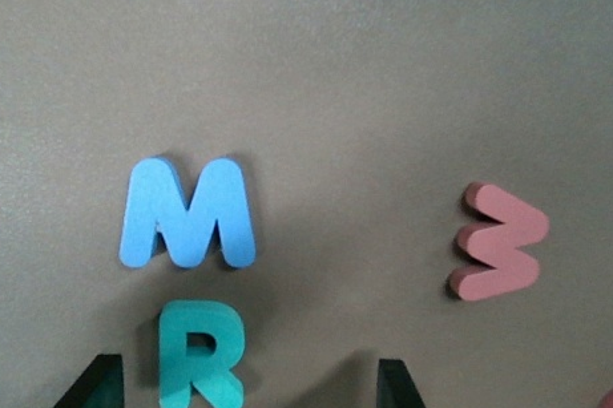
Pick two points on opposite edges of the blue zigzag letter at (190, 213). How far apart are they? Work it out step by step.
Actual size ≈ 3.4 cm
Edges: (125, 213), (249, 213)
Apparent size = 249 - 125 = 124 px
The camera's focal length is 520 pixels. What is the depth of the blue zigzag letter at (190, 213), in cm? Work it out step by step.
Depth = focal length * actual size / apparent size = 520 * 3.4 / 124 = 14.3 cm
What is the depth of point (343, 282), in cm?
15.8
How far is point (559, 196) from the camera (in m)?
0.16
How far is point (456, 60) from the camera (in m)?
0.15
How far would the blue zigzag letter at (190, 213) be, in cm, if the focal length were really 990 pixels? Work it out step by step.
Depth = focal length * actual size / apparent size = 990 * 3.4 / 124 = 27.1 cm
